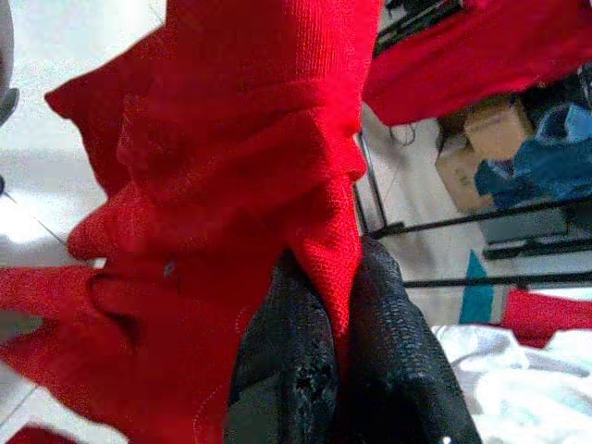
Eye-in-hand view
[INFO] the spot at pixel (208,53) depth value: 9.6 cm
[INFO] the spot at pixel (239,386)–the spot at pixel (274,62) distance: 6.5 cm
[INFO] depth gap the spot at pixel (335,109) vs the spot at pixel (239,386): 2.1 cm
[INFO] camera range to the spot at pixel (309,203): 8.0 cm
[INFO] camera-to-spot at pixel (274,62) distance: 8.1 cm
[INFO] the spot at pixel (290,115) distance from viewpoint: 8.1 cm
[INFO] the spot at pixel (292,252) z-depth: 7.4 cm
